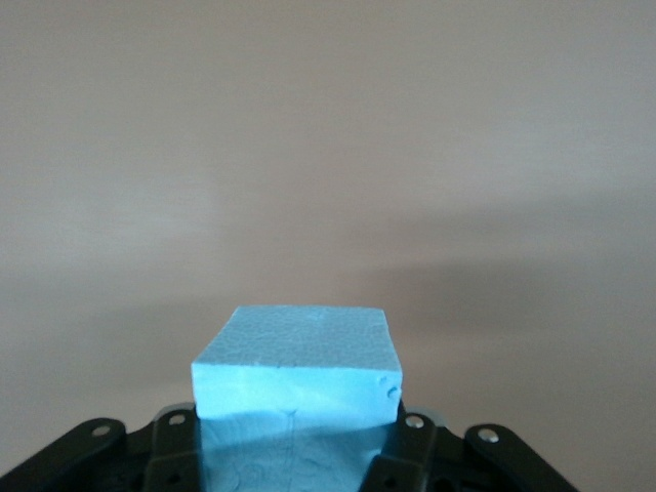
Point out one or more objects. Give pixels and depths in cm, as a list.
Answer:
- blue block [294, 396]: 11.8 cm

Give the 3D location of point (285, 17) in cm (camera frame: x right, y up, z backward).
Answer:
(-4.0, 20.2, -34.2)

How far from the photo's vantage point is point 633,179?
0.358 meters

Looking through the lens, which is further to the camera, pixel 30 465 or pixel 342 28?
pixel 342 28

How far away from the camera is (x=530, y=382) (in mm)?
371

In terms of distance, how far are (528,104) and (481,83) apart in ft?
0.152

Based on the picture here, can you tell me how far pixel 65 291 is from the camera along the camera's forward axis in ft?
1.167

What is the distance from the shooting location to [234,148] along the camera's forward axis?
35.1 cm

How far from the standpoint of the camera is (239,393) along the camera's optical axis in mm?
117

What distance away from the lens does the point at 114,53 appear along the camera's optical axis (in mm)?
342

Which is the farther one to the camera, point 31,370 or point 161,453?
point 31,370

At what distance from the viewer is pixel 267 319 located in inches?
6.23

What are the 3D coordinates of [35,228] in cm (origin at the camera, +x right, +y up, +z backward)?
(-26.4, 2.0, -35.1)

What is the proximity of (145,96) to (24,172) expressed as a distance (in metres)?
0.127

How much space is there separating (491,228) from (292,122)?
20.2 centimetres

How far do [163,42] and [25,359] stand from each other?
1.019 feet

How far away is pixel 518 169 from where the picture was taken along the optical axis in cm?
35.7
